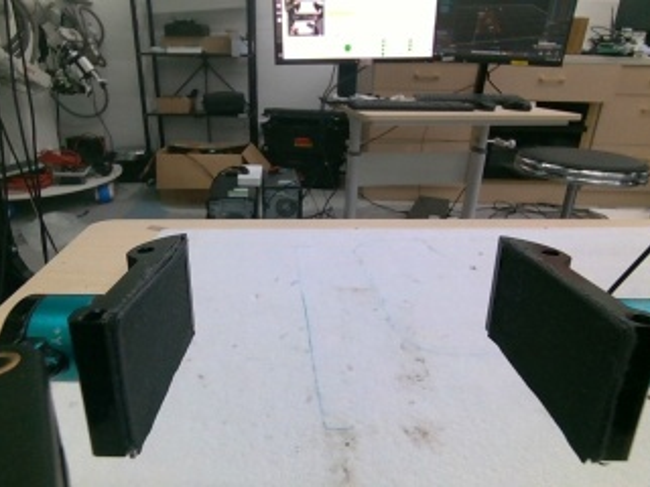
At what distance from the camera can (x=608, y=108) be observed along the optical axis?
101.16 inches

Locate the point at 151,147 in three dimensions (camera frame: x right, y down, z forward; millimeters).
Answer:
(-1235, -685, 3051)

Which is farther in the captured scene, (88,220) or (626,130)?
(626,130)

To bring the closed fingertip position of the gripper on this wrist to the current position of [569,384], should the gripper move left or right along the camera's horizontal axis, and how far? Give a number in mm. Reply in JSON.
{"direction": "right", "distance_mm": 42}

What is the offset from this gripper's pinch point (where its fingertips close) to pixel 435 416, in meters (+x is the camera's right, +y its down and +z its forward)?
(0.051, 0.077, 0.104)

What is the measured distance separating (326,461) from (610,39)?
3185 millimetres

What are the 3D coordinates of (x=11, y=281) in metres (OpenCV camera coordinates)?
(-0.793, 0.095, 1.060)

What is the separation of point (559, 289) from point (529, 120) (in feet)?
5.434

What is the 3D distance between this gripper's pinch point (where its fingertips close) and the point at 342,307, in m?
0.200

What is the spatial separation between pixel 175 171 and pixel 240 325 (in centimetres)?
235.4

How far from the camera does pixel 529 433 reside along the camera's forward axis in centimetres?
21.1

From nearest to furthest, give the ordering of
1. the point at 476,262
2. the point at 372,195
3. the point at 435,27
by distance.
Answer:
1. the point at 476,262
2. the point at 435,27
3. the point at 372,195

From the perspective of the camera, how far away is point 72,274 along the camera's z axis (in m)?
0.371

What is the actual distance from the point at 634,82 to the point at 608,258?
272.1cm

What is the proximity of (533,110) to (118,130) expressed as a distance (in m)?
2.647

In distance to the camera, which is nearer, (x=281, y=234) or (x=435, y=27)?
(x=281, y=234)

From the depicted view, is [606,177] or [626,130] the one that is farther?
[626,130]

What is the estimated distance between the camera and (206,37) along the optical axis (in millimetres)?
2812

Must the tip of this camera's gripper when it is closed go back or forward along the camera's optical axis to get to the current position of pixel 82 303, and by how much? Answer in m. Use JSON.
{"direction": "back", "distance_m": 0.037}

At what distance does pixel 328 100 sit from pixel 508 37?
2.523ft

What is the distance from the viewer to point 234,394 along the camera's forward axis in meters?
0.224

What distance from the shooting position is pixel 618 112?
101.55 inches

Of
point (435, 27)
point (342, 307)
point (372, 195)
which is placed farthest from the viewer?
point (372, 195)

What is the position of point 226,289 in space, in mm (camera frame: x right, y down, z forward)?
(-75, 34, 329)

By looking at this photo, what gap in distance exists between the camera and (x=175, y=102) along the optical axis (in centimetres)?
284.1

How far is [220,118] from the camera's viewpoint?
10.121 ft

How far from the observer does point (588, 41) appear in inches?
102.89
